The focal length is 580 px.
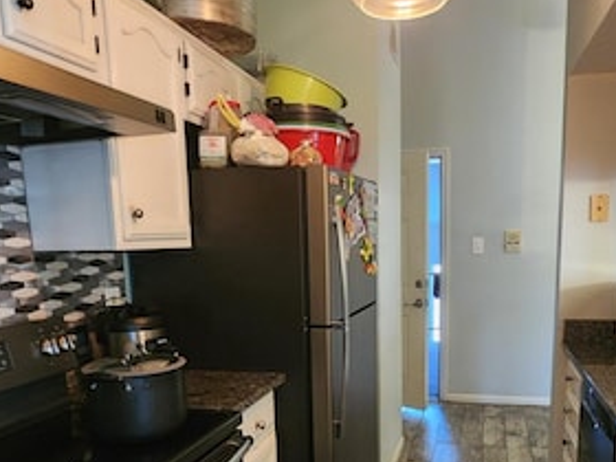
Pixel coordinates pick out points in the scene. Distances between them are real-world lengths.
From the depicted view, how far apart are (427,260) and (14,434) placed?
11.1 feet

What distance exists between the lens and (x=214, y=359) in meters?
2.10

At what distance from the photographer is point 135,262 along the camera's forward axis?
87.3 inches

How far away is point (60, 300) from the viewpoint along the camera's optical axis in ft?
6.26

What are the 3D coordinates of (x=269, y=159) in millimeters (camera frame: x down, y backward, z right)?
(-219, -2073, -124)

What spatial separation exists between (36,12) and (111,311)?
938 mm

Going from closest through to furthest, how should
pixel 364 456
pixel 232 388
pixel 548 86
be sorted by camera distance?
pixel 232 388, pixel 364 456, pixel 548 86

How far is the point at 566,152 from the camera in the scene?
2555mm

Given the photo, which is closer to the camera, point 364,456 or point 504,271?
point 364,456

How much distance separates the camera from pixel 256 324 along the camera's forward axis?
2057 mm

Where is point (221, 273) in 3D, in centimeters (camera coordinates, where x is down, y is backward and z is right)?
(17, -209, -30)

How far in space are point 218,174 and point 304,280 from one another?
0.48 meters

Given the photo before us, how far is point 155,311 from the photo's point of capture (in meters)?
2.12

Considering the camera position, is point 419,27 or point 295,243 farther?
point 419,27

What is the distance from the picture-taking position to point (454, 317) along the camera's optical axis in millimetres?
4416

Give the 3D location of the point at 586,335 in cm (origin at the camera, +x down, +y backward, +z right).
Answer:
(49, -249, 126)

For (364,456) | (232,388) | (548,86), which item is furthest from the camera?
(548,86)

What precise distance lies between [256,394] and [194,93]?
1075 millimetres

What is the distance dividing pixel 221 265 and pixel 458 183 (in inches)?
109

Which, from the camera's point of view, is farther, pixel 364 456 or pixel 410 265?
pixel 410 265

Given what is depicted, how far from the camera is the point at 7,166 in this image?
1.77 metres

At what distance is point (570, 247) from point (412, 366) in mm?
2083

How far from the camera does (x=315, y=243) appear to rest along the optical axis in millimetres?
1996
